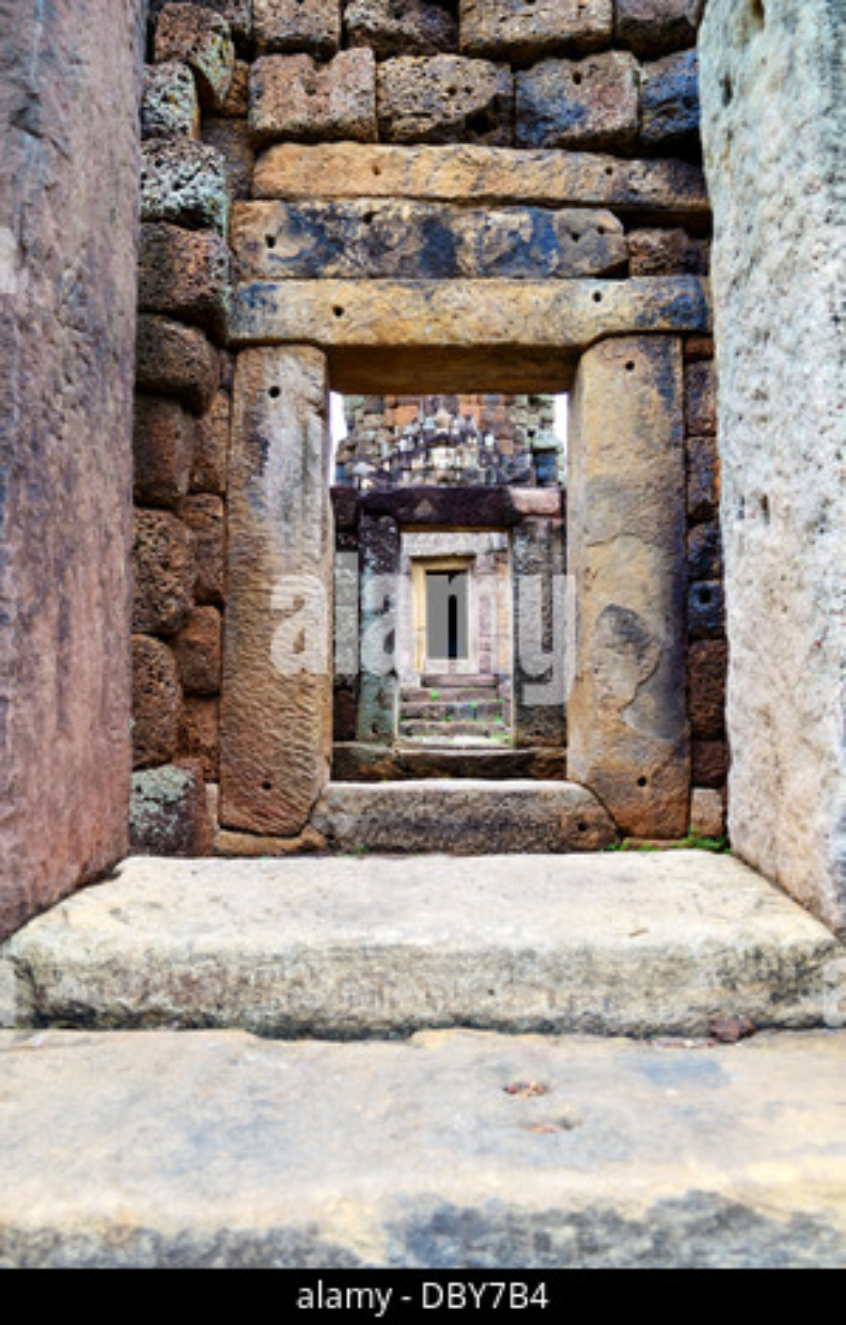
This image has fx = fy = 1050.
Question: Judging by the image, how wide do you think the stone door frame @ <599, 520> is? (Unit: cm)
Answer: 156.6cm wide.

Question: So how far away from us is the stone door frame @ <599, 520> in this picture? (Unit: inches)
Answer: Around 124.7in.

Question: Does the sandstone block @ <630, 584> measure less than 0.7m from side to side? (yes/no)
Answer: Yes.

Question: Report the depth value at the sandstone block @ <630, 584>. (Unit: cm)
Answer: About 313.8cm.

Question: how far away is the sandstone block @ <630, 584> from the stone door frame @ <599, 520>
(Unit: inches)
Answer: Roughly 8.6in.

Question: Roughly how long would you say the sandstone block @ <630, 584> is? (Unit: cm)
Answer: Roughly 147.4cm.

